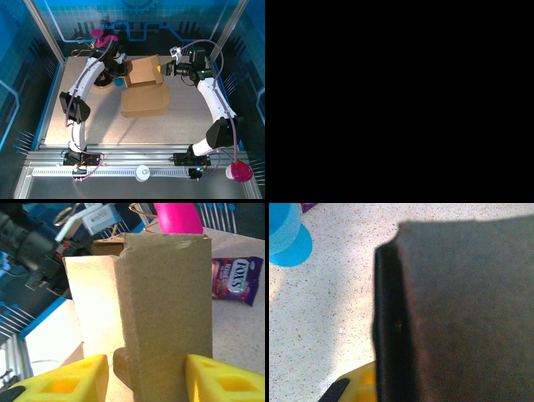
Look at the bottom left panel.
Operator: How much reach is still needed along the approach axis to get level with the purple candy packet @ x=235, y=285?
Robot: 12.9 in.
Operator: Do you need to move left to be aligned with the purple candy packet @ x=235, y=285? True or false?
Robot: False.
